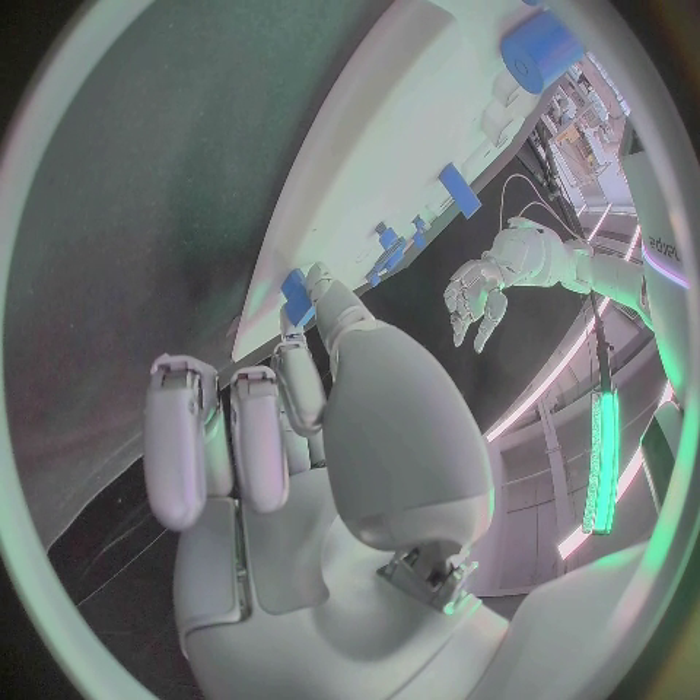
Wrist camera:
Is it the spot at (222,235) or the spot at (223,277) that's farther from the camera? It's the spot at (223,277).
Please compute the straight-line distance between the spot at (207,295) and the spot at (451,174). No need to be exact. ~18 centimeters
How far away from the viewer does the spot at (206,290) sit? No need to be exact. Roughly 8 centimeters from the viewpoint.
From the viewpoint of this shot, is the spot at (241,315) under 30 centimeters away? yes
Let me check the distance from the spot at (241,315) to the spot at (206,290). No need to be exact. Looks like 5 centimeters.
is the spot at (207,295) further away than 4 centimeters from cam yes
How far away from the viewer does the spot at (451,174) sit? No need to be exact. Approximately 12 centimeters.
